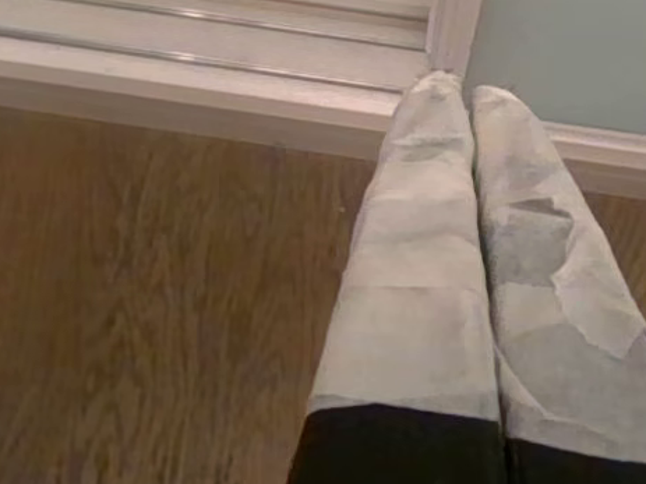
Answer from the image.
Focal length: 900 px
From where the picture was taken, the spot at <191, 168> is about 29.5 in away.
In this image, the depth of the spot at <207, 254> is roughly 28.6 in.
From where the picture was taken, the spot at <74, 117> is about 30.0 in away.
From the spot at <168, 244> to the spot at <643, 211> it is 15.2 in.
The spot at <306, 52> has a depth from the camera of 27.8 in.
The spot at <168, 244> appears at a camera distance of 28.7 in.
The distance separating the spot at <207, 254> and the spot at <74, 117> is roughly 6.6 in.
